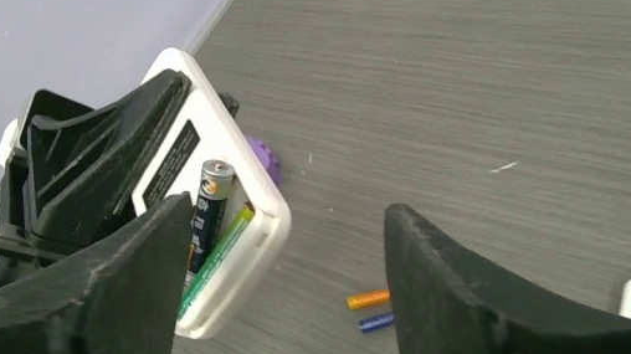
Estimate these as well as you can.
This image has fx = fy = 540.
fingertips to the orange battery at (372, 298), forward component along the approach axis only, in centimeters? ~10.4 cm.
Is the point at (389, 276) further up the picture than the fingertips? No.
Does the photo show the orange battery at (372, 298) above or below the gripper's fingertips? Below.
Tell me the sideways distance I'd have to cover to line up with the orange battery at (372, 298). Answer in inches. Right: 2.5 in.
